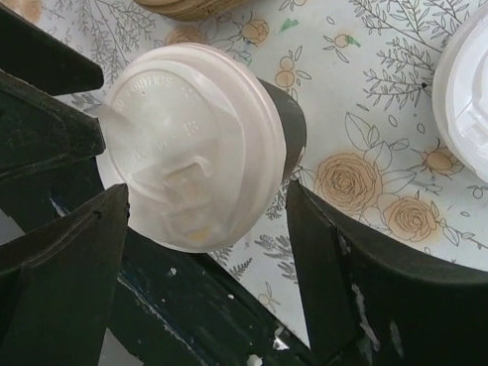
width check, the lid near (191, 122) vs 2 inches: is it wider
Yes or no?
Yes.
